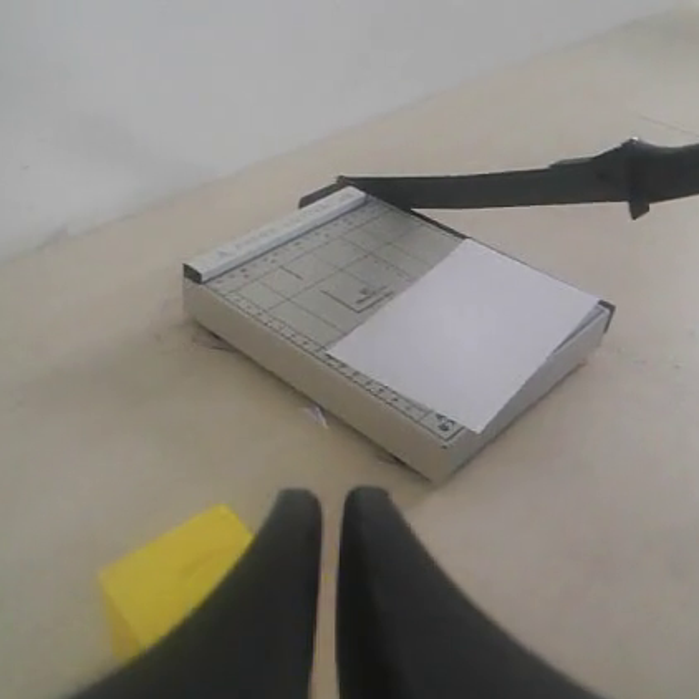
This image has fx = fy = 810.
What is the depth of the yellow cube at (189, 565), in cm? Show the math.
True size ≈ 6.5 cm
Opposite edges: (109, 619), (245, 528)
Apparent size = √((245 − 109)² + (619 − 528)²) = 164 px
Depth = focal length × true size ÷ apparent size = 810 × 6.5 ÷ 164 = 32.1 cm
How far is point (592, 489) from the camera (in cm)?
44.8
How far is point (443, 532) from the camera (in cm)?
42.5
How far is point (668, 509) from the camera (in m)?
0.436
